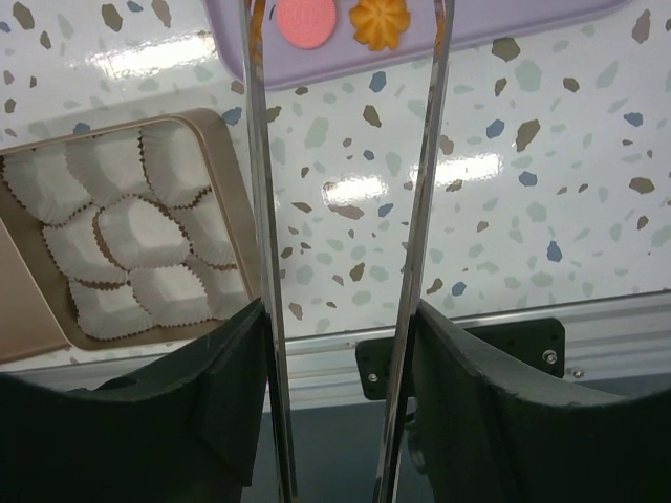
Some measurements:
1. Could you check if the spot at <329, 180> is closer to the camera than 200 mm? (yes/no)
No.
2. which one is more distant the spot at <207, 94> or the spot at <143, 323>
spot at <143, 323>
3. depth check: the spot at <238, 156> vs the spot at <94, 376>, which is farther
spot at <94, 376>
4. The spot at <147, 125> closer than 600 mm to the lens? (yes/no)
Yes.
